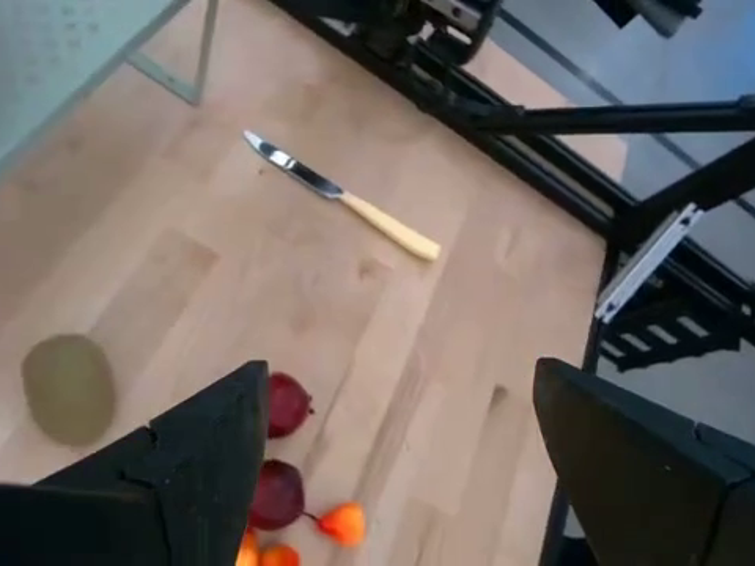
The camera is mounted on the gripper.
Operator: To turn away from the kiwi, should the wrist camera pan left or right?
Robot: Right.
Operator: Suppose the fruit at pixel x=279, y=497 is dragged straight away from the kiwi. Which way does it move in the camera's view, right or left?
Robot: Right.
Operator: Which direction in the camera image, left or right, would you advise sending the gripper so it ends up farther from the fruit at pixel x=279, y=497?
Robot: Right.
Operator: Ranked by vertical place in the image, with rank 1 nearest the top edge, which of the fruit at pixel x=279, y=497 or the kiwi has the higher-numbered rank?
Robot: The fruit.
